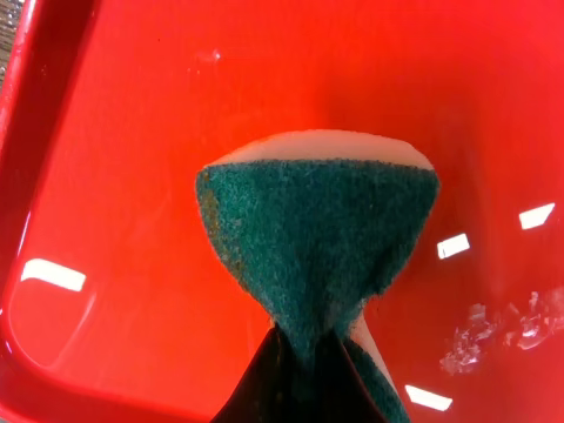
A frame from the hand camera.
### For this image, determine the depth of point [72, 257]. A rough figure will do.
155 mm

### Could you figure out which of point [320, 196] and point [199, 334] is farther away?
point [199, 334]

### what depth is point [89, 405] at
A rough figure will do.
173 mm

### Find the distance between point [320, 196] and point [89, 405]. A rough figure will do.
156 mm

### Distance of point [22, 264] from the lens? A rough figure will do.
153 mm

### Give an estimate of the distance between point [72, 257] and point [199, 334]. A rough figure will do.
61 mm

